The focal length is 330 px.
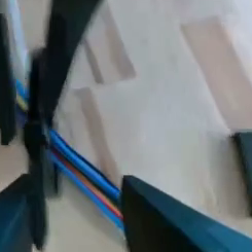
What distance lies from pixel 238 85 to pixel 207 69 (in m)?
0.022

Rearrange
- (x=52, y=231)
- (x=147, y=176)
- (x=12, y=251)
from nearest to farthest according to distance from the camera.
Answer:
(x=12, y=251) → (x=52, y=231) → (x=147, y=176)

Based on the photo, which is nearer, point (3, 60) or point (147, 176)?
point (3, 60)

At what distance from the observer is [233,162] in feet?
0.723

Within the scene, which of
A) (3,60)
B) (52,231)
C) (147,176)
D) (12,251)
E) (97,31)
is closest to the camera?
(12,251)

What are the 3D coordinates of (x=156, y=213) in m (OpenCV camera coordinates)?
(0.007, 0.021, 0.081)

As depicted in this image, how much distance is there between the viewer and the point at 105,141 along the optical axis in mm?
203

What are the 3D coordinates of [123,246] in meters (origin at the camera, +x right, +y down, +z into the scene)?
(-0.002, 0.065, 0.183)

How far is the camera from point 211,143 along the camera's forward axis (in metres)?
0.222

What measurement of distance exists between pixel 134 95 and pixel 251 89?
0.081 m

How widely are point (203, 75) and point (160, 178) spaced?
0.262 ft

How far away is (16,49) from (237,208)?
166 mm

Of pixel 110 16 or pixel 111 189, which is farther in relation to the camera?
pixel 110 16

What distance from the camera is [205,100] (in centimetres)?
23.3

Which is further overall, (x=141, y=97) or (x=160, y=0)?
(x=160, y=0)

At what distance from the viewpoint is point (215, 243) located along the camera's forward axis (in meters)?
0.068

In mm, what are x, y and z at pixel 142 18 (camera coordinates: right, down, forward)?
(10, -76, 246)

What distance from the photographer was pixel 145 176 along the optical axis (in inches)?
7.95

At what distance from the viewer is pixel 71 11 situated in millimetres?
118

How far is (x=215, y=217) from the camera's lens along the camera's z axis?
20.4cm

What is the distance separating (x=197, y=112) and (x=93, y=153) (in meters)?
0.075

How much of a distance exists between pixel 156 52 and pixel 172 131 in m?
0.058

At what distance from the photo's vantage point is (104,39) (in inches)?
9.12
